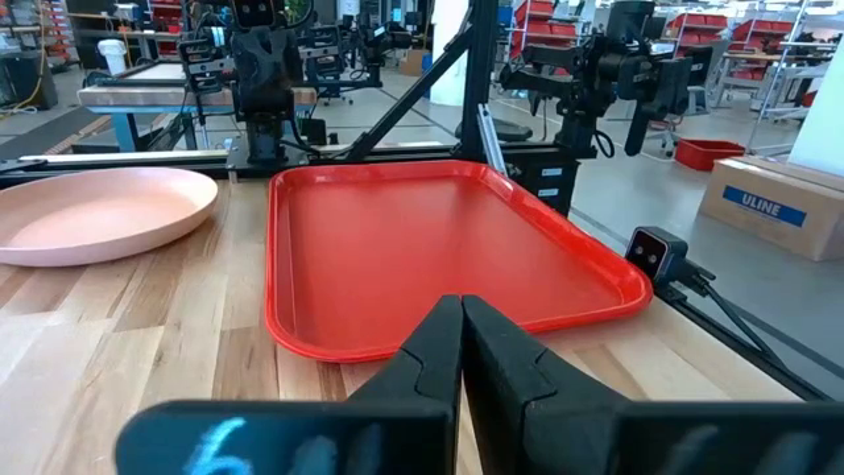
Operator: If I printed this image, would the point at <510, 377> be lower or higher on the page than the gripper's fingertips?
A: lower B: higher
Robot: A
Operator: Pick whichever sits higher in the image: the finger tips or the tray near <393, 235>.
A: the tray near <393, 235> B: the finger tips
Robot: A
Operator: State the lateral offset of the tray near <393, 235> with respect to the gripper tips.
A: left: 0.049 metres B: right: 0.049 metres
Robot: A
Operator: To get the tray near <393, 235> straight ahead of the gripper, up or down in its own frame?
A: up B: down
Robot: B
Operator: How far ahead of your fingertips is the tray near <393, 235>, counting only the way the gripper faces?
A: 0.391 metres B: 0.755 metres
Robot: A
